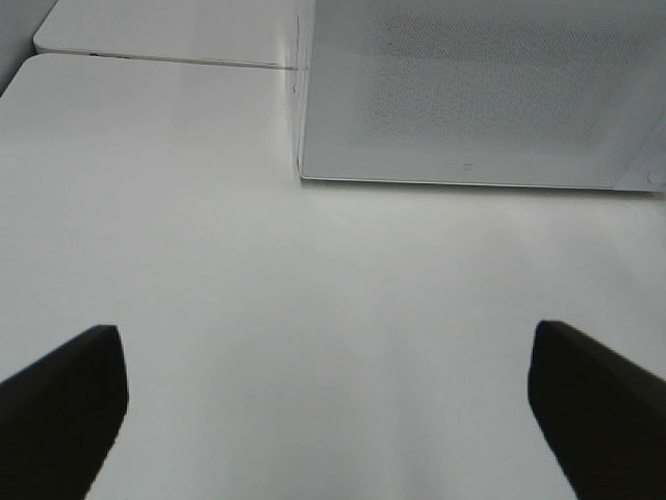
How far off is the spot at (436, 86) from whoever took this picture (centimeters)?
44.9 centimeters
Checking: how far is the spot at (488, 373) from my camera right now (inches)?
15.8 inches
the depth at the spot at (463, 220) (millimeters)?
516 millimeters
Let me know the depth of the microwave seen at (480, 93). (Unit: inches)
18.0 inches
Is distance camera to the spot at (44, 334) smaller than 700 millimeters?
yes
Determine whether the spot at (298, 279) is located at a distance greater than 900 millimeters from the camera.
no
